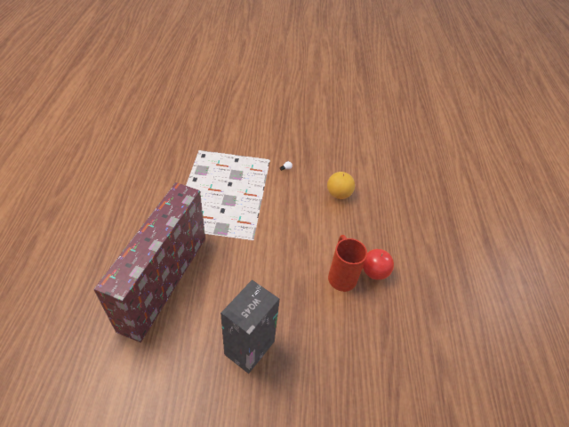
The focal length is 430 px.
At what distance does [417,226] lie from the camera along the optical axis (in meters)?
1.14

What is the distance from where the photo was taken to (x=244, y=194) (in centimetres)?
116.9

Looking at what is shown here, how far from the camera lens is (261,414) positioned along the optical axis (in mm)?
812

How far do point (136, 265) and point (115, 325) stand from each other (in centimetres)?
15.4

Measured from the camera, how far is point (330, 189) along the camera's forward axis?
1.15 metres

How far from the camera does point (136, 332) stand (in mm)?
847

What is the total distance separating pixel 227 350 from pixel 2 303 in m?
0.50

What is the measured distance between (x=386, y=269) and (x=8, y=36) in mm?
1596

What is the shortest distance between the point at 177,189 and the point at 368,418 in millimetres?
595

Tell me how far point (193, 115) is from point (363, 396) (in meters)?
0.96

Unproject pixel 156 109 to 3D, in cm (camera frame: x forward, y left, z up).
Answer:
(137.7, 40.8, 32.9)

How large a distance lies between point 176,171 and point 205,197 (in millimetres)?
130

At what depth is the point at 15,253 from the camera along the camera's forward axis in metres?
1.00

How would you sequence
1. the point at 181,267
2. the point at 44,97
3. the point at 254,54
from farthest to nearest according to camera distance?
the point at 254,54 > the point at 44,97 > the point at 181,267

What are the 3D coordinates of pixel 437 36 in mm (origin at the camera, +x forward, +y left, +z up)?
(1826, -646, 743)

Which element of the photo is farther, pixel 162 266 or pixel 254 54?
pixel 254 54

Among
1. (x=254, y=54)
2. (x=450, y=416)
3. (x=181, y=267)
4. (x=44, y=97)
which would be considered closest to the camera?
(x=450, y=416)

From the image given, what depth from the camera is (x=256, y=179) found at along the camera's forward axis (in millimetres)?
1209

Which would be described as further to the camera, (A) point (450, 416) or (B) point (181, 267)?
(B) point (181, 267)

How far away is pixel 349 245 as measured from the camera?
0.97 metres

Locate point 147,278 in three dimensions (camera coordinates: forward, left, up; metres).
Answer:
(0.817, 0.259, -0.123)

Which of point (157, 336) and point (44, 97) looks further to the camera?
point (44, 97)

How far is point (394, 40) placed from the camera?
1780 mm
